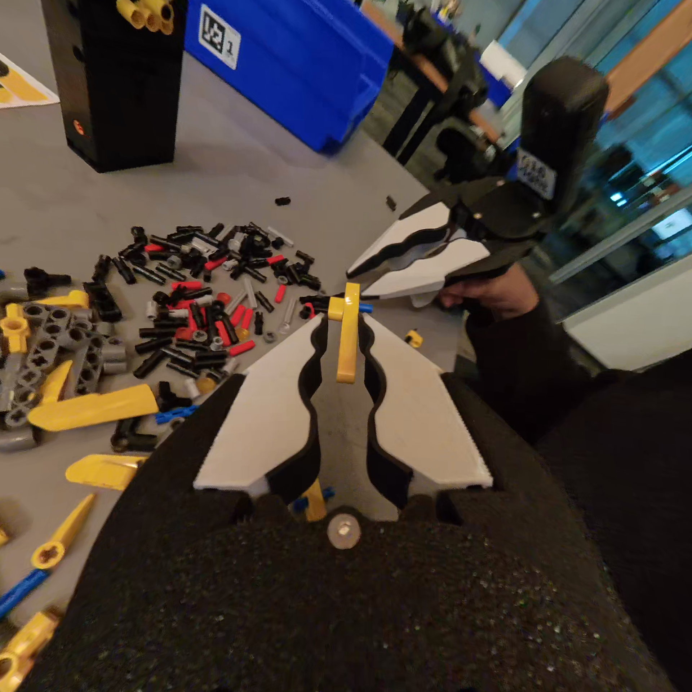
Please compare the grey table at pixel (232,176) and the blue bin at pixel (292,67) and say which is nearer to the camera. The grey table
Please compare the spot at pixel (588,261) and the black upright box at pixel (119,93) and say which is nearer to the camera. The black upright box at pixel (119,93)
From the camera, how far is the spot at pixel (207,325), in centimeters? 16.7 centimeters
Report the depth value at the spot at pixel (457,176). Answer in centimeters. 188.8 centimeters
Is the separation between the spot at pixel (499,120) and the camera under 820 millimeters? Nope
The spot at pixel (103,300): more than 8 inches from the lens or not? Nope
